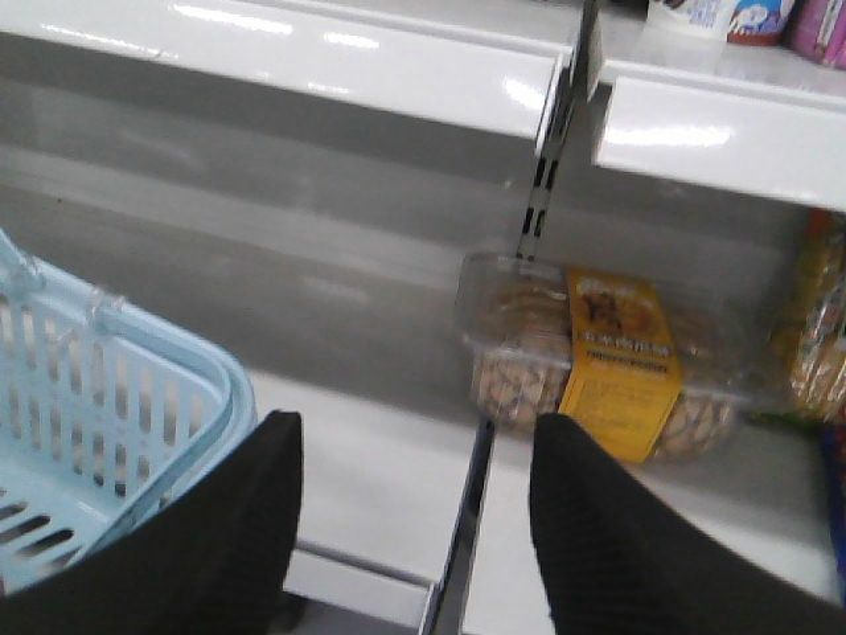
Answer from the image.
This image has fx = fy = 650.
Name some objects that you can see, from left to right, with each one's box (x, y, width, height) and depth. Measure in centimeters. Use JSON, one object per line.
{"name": "light blue plastic basket", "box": [0, 230, 256, 364], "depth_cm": 38.6}
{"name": "clear plastic food container", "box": [456, 254, 331, 205], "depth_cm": 50.0}
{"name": "purple container", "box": [789, 0, 57, 69], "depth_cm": 29.9}

